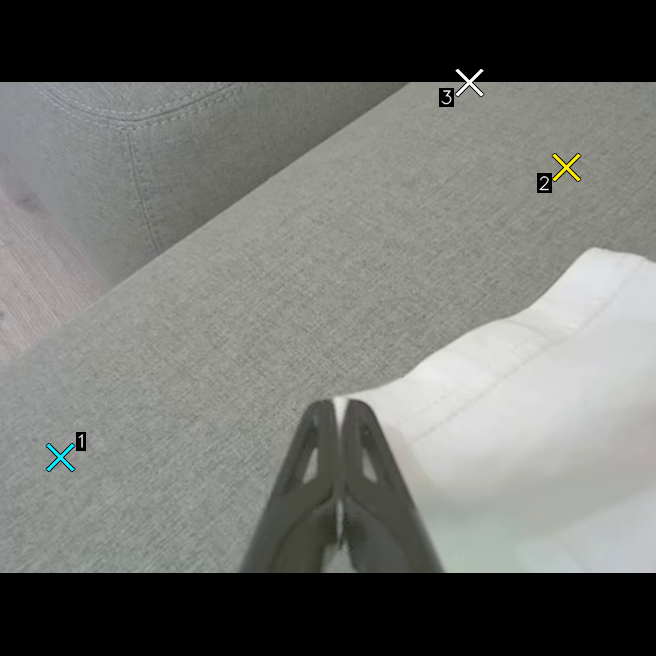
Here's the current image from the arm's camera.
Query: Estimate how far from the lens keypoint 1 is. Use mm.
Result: 188 millimeters
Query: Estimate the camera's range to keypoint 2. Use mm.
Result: 230 millimeters
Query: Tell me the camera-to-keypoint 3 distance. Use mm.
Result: 280 millimeters
